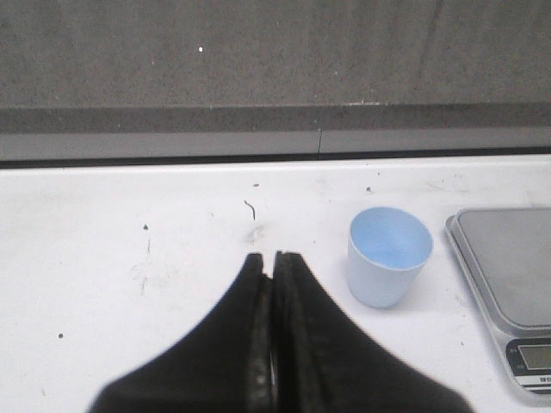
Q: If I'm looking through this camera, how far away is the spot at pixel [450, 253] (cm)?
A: 47.8 centimeters or so.
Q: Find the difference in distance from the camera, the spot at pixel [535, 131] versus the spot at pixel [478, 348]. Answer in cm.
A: by 18.9 centimeters
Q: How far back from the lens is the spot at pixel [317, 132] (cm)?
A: Around 56.1 centimeters.
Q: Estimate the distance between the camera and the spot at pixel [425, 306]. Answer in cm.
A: Around 43.0 centimeters.
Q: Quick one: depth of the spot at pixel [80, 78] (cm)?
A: 55.4 centimeters from the camera.
